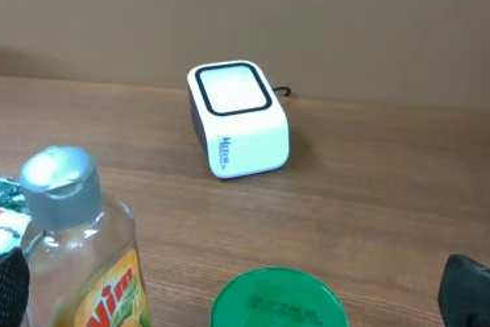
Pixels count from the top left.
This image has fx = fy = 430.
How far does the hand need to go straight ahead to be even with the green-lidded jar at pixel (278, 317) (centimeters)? 7.3 centimeters
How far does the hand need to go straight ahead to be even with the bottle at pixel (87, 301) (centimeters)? 6.7 centimeters
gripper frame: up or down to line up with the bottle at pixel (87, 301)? down
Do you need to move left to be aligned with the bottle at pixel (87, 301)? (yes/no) yes
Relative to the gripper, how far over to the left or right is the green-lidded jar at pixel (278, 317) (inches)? right by 0.8 inches
